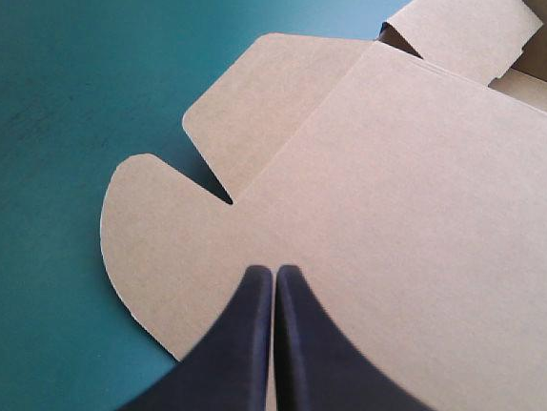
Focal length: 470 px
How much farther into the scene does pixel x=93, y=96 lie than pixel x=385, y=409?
Roughly 40.2 cm.

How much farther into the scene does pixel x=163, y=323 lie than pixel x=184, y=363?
Roughly 24.0 cm.

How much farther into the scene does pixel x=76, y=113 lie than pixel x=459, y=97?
Roughly 10.7 cm.

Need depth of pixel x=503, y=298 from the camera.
Roughly 28.8 cm.

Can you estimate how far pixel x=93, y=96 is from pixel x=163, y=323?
Roughly 26.3 cm.

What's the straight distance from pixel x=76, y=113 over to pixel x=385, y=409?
Roughly 45.2 cm.

